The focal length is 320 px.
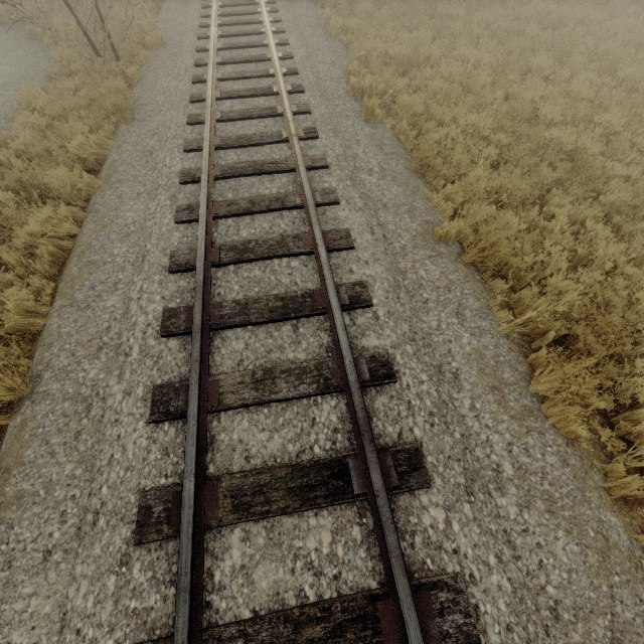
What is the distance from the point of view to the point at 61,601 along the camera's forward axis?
8.38 feet

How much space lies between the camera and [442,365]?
11.9ft

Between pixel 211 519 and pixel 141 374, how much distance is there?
1690mm

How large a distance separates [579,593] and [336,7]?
1557 centimetres

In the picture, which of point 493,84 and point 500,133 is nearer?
point 500,133

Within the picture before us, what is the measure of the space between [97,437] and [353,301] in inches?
121

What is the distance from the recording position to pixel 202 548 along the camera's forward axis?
2.54 metres

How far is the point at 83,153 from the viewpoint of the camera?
21.1ft

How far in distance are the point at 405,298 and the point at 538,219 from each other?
127 inches

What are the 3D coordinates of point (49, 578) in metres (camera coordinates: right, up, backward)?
(-2.23, -2.10, -2.63)

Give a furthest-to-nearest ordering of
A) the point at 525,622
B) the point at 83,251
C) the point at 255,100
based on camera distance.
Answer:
the point at 255,100 > the point at 83,251 > the point at 525,622

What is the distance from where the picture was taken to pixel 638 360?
3.72 meters

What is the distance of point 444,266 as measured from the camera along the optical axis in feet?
14.6

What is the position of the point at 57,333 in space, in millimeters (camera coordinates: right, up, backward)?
(-3273, -143, -3990)

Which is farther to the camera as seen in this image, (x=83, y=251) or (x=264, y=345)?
(x=83, y=251)

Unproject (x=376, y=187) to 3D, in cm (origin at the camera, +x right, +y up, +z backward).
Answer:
(93, 228, -546)

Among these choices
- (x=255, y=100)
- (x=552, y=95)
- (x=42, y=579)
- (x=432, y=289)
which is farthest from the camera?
(x=552, y=95)

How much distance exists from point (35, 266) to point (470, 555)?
21.8 ft

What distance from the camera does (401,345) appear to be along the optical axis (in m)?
3.62

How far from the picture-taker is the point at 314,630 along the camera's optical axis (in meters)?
2.29

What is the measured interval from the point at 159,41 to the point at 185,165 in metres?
6.75

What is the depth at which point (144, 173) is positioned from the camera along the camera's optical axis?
5.79 metres

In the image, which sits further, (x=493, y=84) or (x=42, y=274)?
(x=493, y=84)
